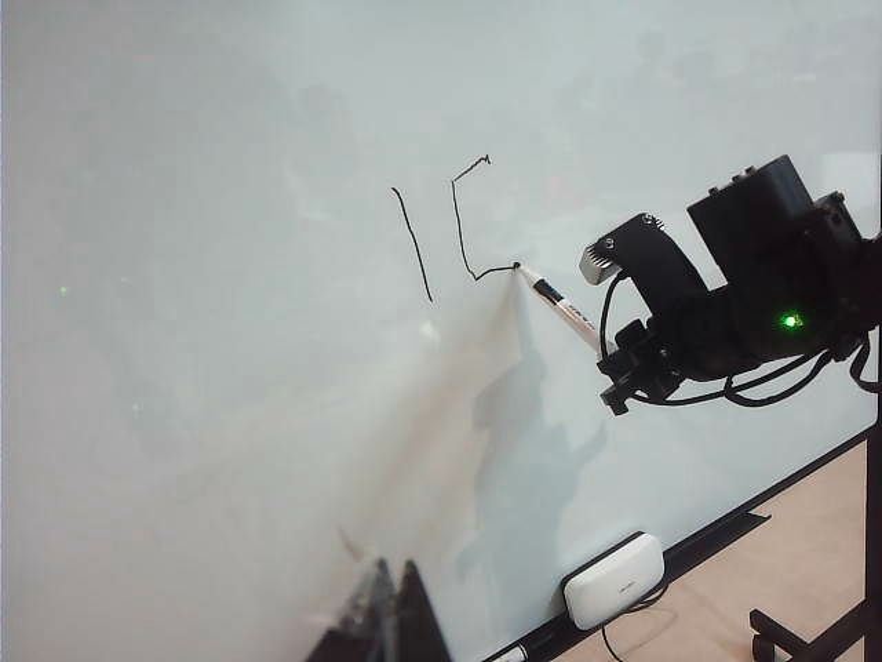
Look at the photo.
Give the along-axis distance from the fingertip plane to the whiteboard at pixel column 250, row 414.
13.4 inches.
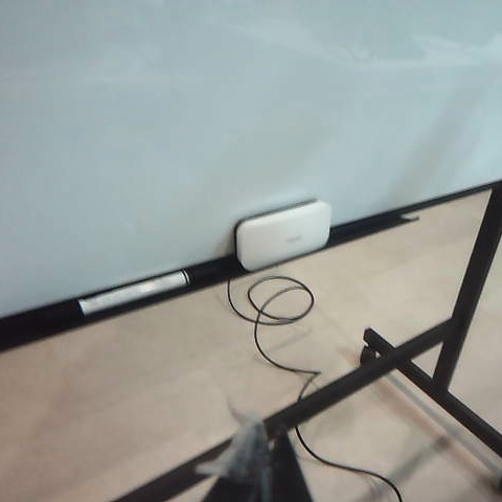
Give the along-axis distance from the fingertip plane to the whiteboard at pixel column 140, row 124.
14.3 inches.
